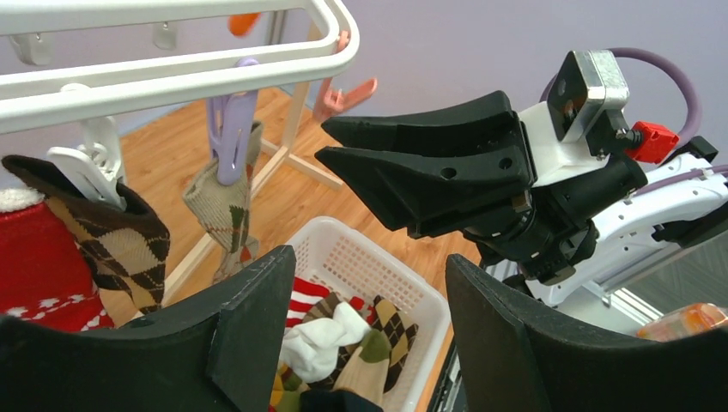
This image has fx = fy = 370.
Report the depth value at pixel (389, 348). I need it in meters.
0.564 meters.
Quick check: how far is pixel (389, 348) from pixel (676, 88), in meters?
0.651 meters.
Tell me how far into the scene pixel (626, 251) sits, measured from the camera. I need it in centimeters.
49.6 centimeters.
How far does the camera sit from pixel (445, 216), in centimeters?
25.1 centimeters.
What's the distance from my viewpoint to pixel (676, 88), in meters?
0.627 meters.
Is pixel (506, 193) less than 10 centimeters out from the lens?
No.
